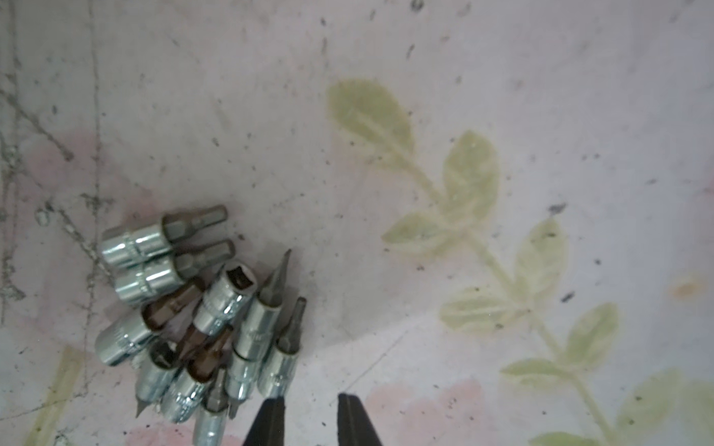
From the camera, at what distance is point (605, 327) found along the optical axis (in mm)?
118

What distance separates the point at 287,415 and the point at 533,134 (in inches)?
4.56

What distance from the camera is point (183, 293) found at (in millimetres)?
93

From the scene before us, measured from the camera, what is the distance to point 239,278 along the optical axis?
3.79 inches

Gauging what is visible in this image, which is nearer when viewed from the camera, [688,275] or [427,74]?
[427,74]

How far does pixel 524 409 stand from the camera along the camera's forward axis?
13.0cm

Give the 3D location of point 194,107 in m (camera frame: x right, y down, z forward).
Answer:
(-0.040, -0.027, 0.080)

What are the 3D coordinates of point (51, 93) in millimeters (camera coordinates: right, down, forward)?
(-75, -30, 75)

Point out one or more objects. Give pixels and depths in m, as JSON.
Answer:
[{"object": "scuffed pink floral tabletop", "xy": [516, 57], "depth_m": 0.083}]

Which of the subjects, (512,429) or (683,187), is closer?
(683,187)

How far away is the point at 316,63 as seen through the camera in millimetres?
79

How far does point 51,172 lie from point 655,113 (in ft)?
0.50

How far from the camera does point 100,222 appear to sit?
89mm

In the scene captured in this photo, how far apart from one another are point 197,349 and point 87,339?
4.1cm

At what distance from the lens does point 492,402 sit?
0.420 feet

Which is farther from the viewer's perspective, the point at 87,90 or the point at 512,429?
the point at 512,429

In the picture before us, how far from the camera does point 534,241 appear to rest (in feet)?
0.34

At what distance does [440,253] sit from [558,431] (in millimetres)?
87
